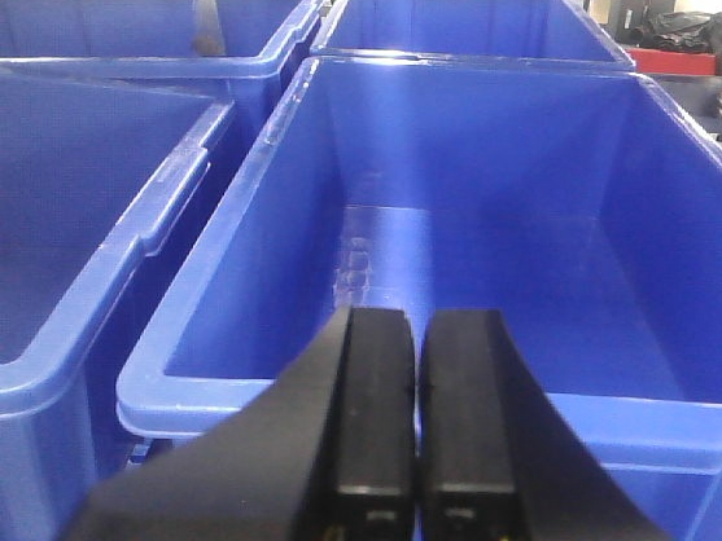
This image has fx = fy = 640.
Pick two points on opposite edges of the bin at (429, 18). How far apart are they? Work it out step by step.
True size ≈ 33.7 cm
Edges: (329, 13), (601, 28)
Apparent size = √((601 − 329)² + (28 − 13)²) = 272 px
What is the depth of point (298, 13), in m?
0.687
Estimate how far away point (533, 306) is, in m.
0.566
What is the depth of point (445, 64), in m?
0.639
